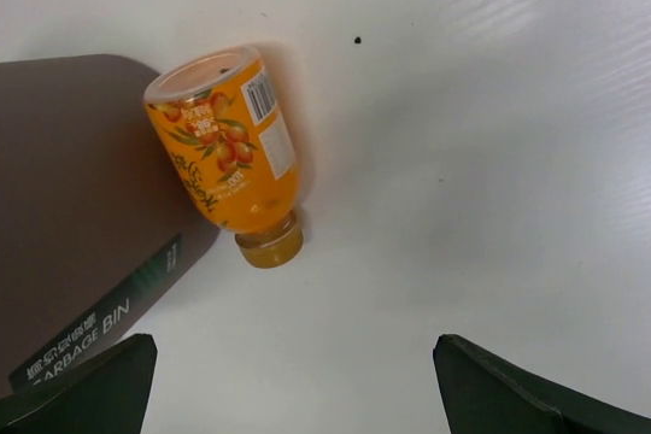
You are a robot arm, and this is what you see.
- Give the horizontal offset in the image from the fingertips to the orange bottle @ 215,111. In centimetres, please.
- Left 3.6 centimetres.
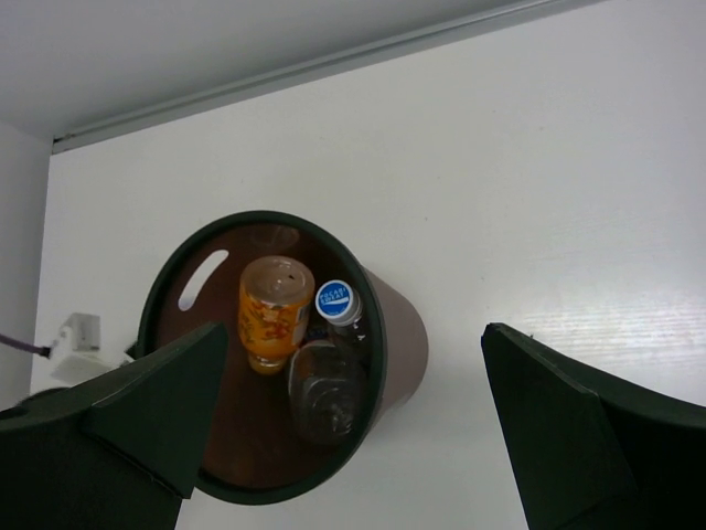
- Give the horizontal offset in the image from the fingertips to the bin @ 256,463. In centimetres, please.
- Left 7.5 centimetres.
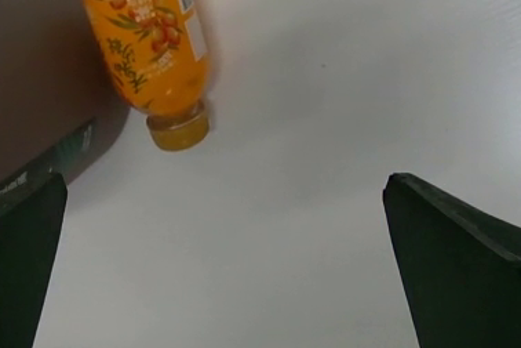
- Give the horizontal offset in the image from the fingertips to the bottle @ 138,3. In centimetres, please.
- Left 4.8 centimetres.
